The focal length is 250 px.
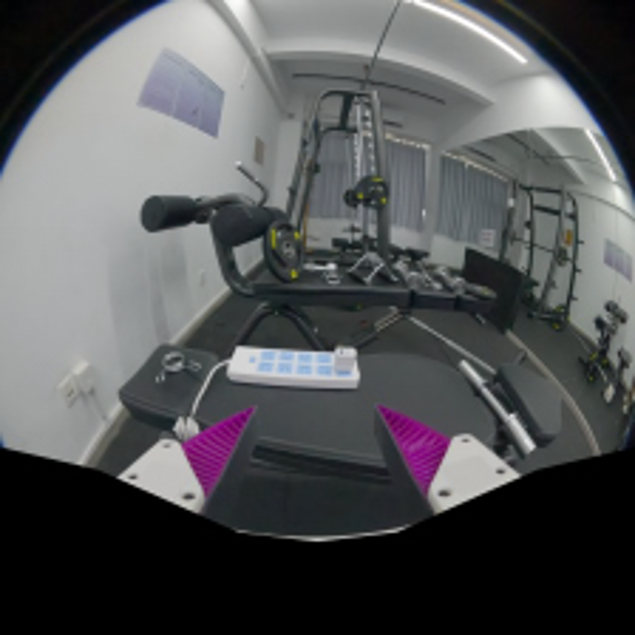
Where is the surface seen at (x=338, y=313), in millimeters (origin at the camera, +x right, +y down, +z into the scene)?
(186, -29, 2202)

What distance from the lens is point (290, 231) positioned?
1024mm

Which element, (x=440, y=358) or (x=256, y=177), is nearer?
(x=440, y=358)

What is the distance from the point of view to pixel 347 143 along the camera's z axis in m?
3.695

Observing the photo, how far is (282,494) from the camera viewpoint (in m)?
0.713

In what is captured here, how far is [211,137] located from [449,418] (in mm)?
2049

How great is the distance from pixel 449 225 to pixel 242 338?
4769mm

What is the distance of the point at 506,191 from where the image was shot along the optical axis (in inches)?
149.41

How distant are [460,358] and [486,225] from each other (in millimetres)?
4316

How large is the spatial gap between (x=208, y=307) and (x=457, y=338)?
2.137 meters

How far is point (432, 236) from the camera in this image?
4.277m

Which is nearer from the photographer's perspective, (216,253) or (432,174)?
(216,253)

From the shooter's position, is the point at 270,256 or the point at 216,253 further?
the point at 216,253

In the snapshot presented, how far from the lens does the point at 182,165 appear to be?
1.112m

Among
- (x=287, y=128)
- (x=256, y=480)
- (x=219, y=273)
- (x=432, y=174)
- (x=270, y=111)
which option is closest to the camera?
(x=256, y=480)

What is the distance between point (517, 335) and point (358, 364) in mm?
2550

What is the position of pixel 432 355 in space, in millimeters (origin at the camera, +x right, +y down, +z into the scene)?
(833, 286, 1658)

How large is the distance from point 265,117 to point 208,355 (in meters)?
3.149

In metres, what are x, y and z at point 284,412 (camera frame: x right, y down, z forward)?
(-0.066, 0.192, 0.469)

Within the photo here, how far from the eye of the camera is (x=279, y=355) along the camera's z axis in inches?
23.23

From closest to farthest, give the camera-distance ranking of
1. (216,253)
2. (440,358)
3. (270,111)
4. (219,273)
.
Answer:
1. (216,253)
2. (440,358)
3. (219,273)
4. (270,111)

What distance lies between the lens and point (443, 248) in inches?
176.83

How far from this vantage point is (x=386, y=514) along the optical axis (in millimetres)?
638
